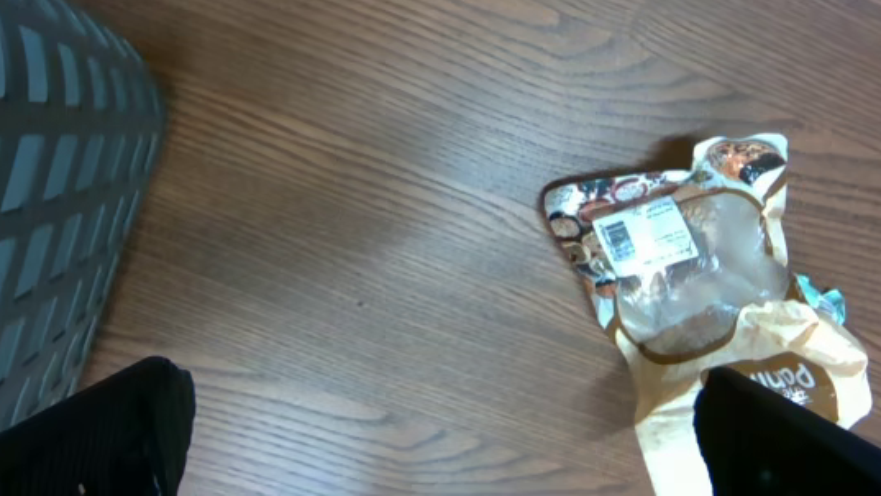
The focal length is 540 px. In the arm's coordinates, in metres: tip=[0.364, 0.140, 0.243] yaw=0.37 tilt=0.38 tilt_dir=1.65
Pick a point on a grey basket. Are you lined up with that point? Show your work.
Grey basket: at (38, 112)
Going straight down, the gripper lands at: (396, 217)
Error right in the image: about -0.115 m
Error up in the image: about 0.054 m
Image right, in the arm's axes = (cos(yaw), sin(yaw)) = (cos(0.37), sin(0.37)) = (0.932, 0.362)
Image up, in the arm's axes = (-sin(yaw), cos(yaw)) = (-0.362, 0.932)
Move = error right * image right + error up * image up = -0.115 * (0.932, 0.362) + 0.054 * (-0.362, 0.932) = (-0.127, 0.009) m
Target = tip + move = (0.364, 0.140) + (-0.127, 0.009) = (0.237, 0.149) m
Length of the move = sqrt((-0.127)^2 + 0.009^2) = 0.127 m
Lined up (within 0.02 m)? 0.127 >= 0.02, so no
